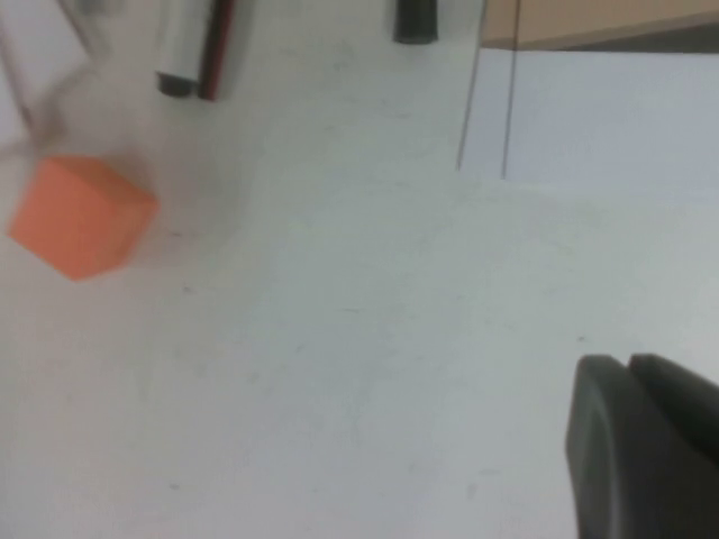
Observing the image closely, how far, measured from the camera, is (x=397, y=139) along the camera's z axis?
269 mm

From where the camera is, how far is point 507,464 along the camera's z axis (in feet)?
0.934

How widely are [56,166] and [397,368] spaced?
0.512ft

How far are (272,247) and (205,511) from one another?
0.128 meters

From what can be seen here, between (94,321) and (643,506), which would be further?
(94,321)

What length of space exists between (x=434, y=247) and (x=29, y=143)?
180 millimetres

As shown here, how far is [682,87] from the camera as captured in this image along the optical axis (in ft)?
0.812

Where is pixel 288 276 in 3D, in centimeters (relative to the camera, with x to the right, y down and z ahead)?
(-2.6, 0.0, 28.6)

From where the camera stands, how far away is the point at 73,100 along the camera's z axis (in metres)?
0.290

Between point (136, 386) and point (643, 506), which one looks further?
point (136, 386)

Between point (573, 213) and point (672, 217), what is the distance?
0.035 metres

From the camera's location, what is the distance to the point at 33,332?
1.023 ft

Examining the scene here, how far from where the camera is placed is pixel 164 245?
293 mm

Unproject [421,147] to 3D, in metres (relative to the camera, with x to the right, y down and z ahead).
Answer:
(0.028, -0.051, 0.268)

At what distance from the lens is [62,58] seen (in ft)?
0.941

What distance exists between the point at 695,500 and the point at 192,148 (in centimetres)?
24.9

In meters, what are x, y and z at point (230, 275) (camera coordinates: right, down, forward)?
(-0.051, -0.001, 0.291)

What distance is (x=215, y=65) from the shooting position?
0.896ft

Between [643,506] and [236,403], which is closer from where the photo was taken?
[643,506]

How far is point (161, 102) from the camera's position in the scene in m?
0.284

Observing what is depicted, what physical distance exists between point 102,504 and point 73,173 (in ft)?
0.523
